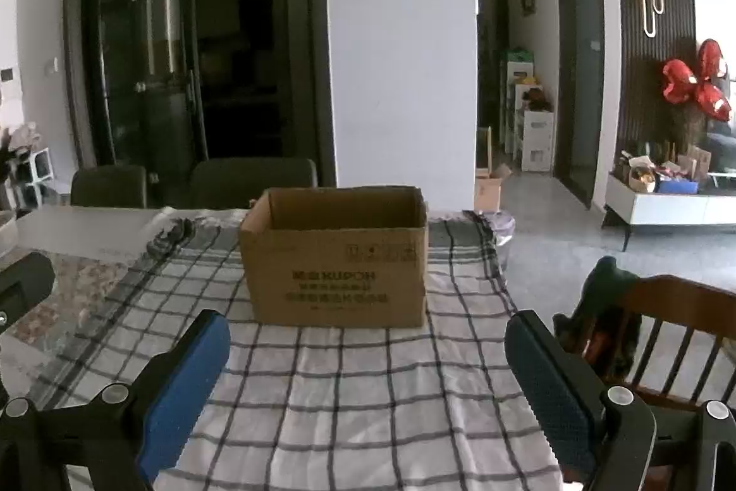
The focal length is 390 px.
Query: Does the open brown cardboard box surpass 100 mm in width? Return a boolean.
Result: True
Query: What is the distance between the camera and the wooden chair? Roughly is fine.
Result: 404 mm.
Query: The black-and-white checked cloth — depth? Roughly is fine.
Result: 358 mm.
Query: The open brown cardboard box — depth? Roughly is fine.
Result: 465 mm.
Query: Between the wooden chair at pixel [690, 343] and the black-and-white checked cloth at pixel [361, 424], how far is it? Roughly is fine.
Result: 488 mm.
